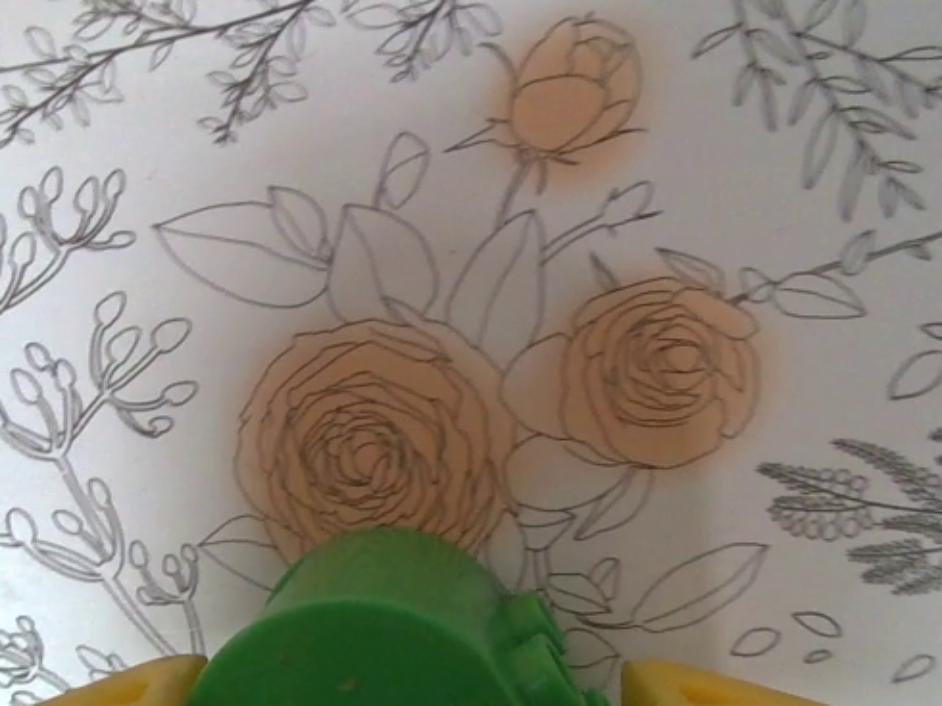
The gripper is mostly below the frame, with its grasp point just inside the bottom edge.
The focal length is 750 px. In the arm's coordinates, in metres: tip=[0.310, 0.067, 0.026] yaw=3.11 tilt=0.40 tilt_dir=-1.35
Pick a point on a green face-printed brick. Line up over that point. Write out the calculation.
Green face-printed brick: at (375, 687)
Going straight down, the gripper lands at: (418, 695)
Offset right in the picture: about -0.002 m
Offset up in the picture: about 0.009 m
Picture right, in the arm's axes = (cos(yaw), sin(yaw)) = (cos(3.11), sin(3.11)) = (-1.000, 0.032)
Picture up, in the arm's axes = (-sin(yaw), cos(yaw)) = (-0.032, -1.000)
Move = offset right * picture right + offset up * picture up = -0.002 * (-1.000, 0.032) + 0.009 * (-0.032, -1.000) = (0.002, -0.009) m
Goal = tip + move = (0.310, 0.067) + (0.002, -0.009) = (0.312, 0.058) m
Distance to move = sqrt(0.002^2 + (-0.009)^2) = 0.009 m
Lined up before the move (within 0.02 m)? 0.009 < 0.02, so yes
